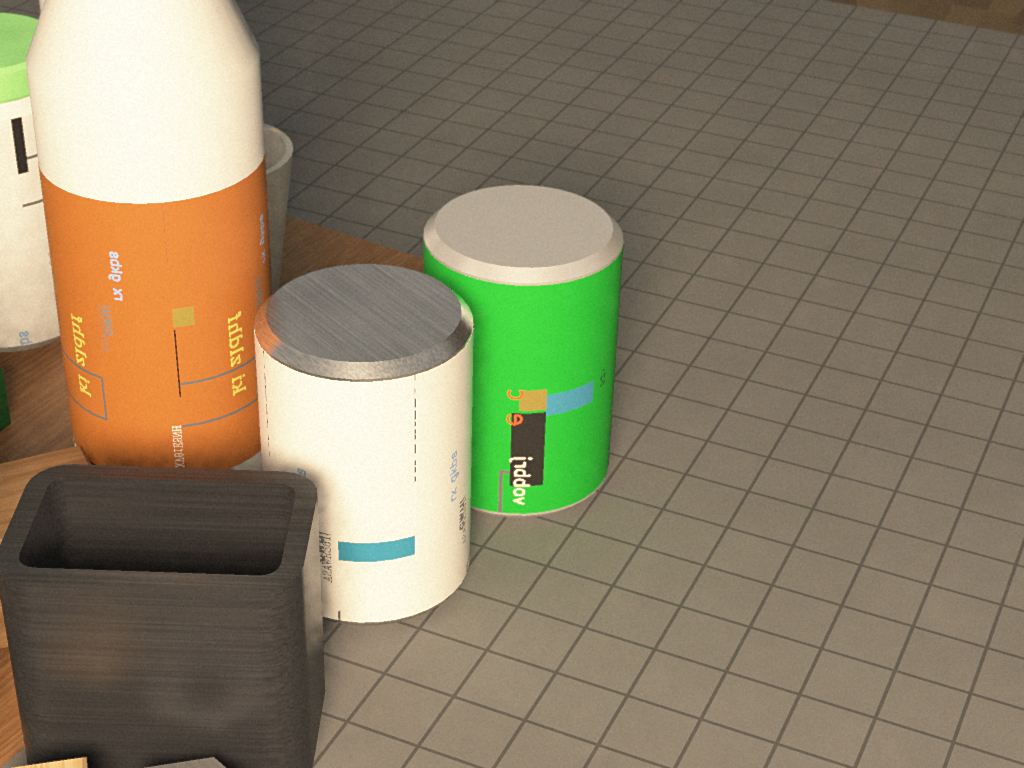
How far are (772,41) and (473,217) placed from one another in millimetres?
509

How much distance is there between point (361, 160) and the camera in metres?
0.959

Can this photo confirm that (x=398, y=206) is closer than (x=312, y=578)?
No

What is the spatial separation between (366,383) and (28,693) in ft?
0.464

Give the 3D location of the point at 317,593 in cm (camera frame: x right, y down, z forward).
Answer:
(-6.2, 6.7, 57.3)

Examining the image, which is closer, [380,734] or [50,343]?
[380,734]

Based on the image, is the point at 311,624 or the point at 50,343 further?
the point at 50,343

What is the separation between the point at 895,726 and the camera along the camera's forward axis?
601 millimetres

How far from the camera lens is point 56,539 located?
1.892 feet

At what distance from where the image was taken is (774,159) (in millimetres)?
973

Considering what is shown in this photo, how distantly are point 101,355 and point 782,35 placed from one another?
2.081ft

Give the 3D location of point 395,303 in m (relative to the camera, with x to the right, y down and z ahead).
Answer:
(-0.040, -0.027, 0.611)

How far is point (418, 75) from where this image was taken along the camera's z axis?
1.059m

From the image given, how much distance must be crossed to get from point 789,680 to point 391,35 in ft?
2.002

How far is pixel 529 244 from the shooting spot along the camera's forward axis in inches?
25.56

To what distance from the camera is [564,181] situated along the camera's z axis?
0.944 meters

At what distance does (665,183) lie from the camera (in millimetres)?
945
